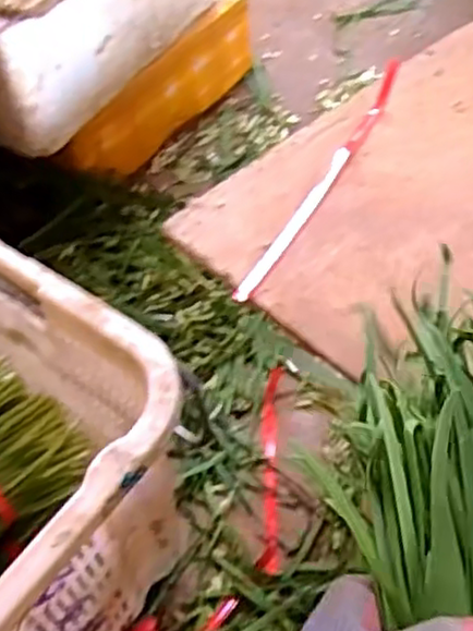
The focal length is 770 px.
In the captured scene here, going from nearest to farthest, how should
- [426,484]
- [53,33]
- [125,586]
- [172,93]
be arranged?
[426,484]
[125,586]
[53,33]
[172,93]

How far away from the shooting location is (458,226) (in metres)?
0.688

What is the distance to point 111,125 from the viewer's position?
1.146m

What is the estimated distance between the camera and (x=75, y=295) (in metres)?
0.665

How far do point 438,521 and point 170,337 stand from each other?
0.704 meters

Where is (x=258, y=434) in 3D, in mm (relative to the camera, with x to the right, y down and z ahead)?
(29, 149, 976)

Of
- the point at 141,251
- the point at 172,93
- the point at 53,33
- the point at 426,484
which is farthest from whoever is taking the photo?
the point at 172,93

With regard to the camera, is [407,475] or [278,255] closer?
[407,475]

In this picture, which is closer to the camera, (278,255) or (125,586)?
(278,255)

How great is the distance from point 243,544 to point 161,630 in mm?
125

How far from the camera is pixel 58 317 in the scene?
678 mm

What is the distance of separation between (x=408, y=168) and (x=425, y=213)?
6.1 cm

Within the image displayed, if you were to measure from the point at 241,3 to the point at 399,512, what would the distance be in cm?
112.4

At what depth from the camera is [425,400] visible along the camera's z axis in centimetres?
41.8

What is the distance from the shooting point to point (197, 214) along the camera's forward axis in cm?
69.6

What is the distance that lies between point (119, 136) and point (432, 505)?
3.028 ft

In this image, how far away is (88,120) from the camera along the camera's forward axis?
1095mm

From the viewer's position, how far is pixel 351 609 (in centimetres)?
36.3

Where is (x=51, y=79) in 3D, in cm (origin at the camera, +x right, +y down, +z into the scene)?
(-23.7, -30.3, 98.1)

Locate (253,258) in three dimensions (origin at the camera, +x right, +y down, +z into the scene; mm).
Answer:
(15, -49, 658)

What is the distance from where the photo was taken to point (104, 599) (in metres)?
0.721

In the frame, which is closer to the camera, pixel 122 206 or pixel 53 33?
pixel 53 33

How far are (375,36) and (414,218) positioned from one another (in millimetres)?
924
